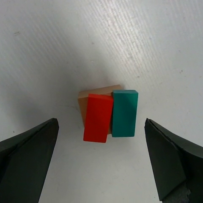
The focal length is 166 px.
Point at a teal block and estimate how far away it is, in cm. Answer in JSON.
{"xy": [124, 113], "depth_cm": 17.1}
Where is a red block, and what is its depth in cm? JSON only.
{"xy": [98, 118], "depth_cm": 17.1}
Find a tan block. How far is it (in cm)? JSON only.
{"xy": [94, 91], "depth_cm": 18.8}
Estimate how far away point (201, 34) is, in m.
0.187
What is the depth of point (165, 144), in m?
0.098
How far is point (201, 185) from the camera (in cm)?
6.2
